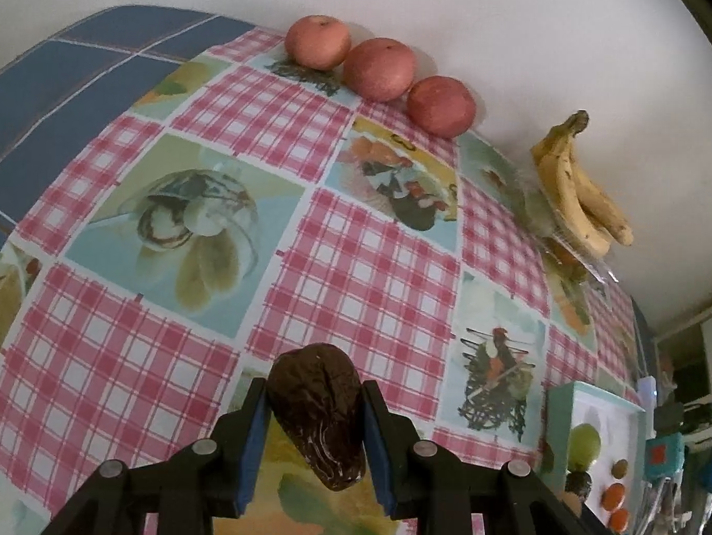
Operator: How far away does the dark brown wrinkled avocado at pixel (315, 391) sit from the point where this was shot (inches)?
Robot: Maybe 4.1 inches.
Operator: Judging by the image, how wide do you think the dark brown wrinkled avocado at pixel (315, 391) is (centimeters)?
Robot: I'd say 2.9 centimeters.
